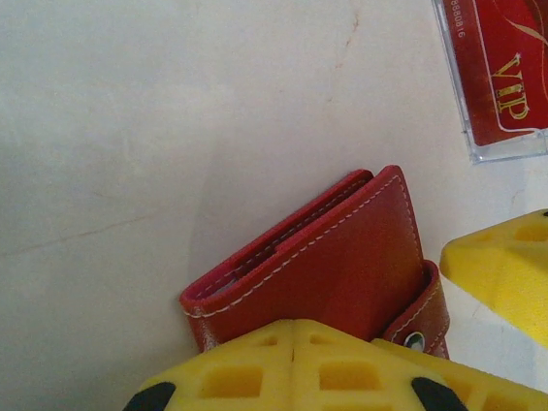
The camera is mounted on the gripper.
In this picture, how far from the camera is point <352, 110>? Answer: 0.122 metres
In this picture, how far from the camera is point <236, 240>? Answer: 0.093 metres
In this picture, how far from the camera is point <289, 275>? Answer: 0.090 metres
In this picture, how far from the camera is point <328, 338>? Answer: 0.080 metres
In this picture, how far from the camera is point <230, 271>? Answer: 0.090 metres
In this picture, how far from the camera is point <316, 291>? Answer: 0.095 metres
